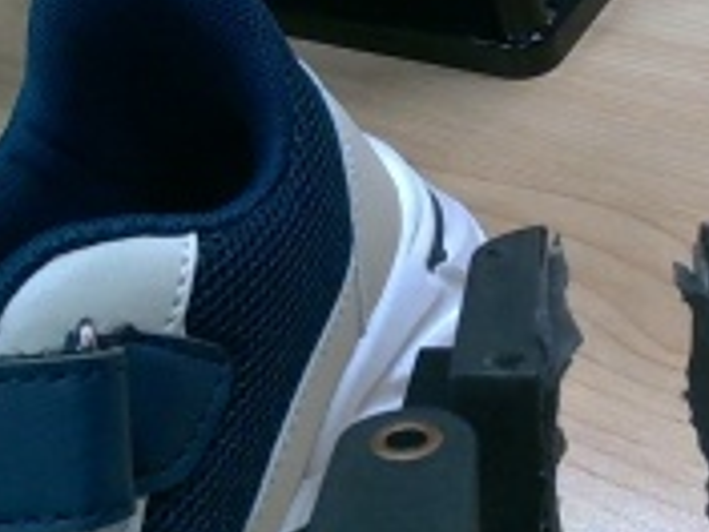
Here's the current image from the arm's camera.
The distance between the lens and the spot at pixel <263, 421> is 5.7 inches.
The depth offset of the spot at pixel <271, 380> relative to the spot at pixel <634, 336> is -2.1 inches.
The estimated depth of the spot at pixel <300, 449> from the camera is 6.2 inches.
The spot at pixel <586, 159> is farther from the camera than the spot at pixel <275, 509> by 3.6 inches.
